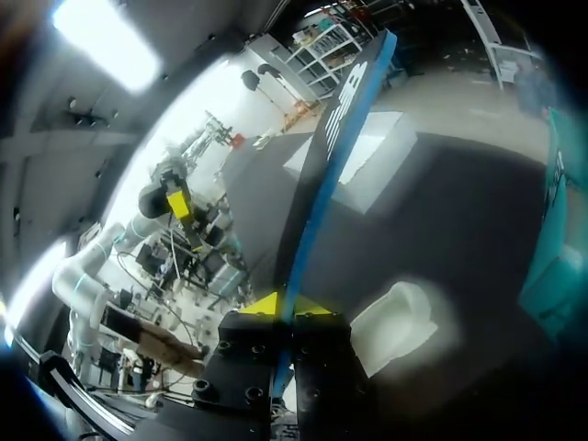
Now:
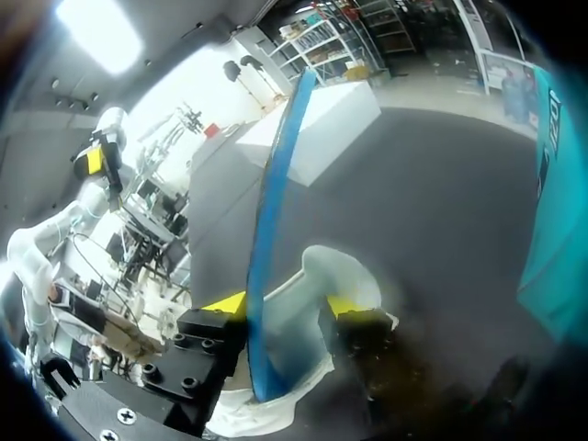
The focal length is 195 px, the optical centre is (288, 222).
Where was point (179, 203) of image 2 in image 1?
[211, 214]
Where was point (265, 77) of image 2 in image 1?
[284, 84]
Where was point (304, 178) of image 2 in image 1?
[360, 206]
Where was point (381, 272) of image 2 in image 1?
[429, 285]
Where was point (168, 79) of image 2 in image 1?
[188, 92]
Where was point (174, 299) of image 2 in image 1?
[210, 308]
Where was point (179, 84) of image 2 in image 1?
[200, 96]
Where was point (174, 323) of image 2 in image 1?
[212, 330]
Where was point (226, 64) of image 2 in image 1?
[244, 74]
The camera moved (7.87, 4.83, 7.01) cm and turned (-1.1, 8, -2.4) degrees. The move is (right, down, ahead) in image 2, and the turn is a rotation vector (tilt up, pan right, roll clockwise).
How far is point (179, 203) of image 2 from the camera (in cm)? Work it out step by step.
Same point in image 1: (211, 214)
Lens distortion: too large to triangulate
Depth ≈ 298.2 cm
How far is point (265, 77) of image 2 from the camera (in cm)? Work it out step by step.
Same point in image 1: (284, 84)
Lens distortion: too large to triangulate
Depth ≈ 378.1 cm
